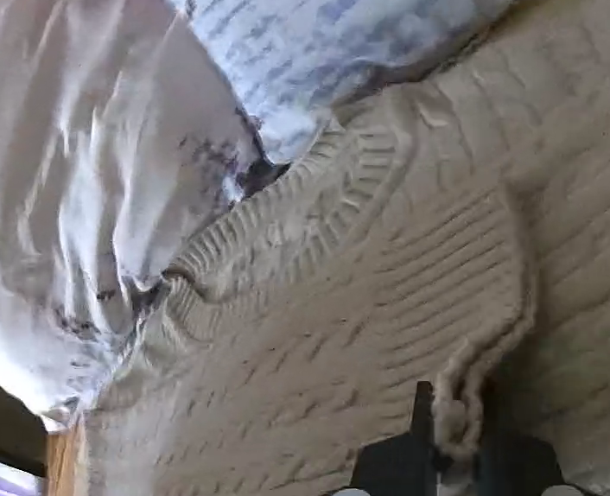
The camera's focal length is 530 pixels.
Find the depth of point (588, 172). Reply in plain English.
The distance between the lens and point (588, 172) is 122 mm.
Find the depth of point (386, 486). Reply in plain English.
The distance between the lens and point (386, 486) is 87 mm.
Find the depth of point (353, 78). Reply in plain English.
The distance between the lens and point (353, 78) is 215 mm.
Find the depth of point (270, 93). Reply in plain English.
The distance between the lens and point (270, 93) is 238 mm.
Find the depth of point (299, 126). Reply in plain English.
The distance between the lens and point (299, 126) is 246 mm.
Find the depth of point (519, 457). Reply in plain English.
The distance between the lens and point (519, 457) is 85 mm.
